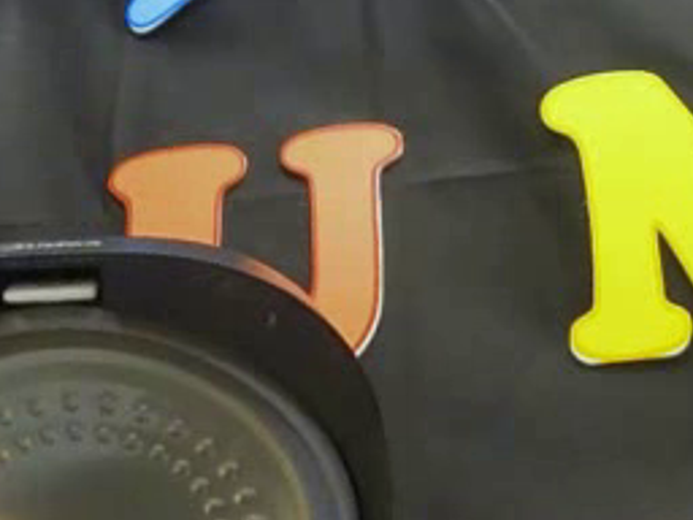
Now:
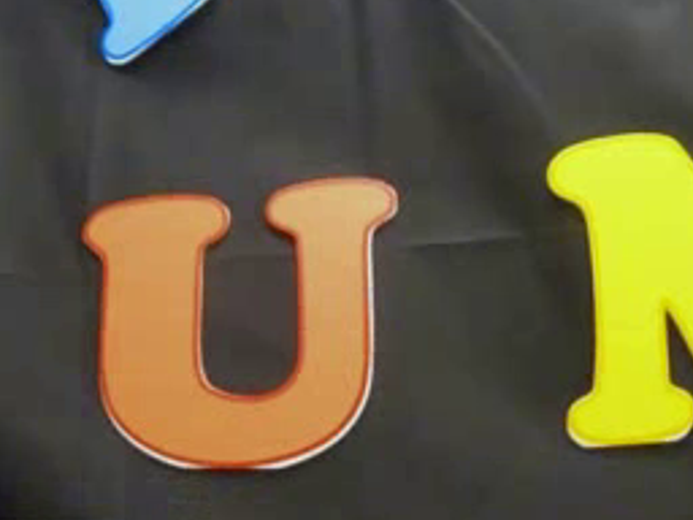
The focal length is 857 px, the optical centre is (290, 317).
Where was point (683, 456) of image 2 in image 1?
[683, 371]
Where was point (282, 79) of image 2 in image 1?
[295, 39]
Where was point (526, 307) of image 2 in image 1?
[526, 234]
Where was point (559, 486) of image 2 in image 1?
[565, 403]
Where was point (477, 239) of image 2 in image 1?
[478, 173]
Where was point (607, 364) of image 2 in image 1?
[605, 284]
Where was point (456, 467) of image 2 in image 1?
[465, 387]
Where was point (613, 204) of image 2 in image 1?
[602, 136]
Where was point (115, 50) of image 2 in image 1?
[138, 18]
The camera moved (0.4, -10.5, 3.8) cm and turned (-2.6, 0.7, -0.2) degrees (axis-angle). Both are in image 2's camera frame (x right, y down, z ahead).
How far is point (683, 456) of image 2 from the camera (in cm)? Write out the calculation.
Same point in image 1: (683, 371)
Lens distortion: too large to triangulate
Depth by eye ≈ 63.0 cm
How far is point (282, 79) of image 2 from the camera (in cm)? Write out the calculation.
Same point in image 1: (295, 39)
Lens distortion: too large to triangulate
Depth by eye ≈ 79.6 cm
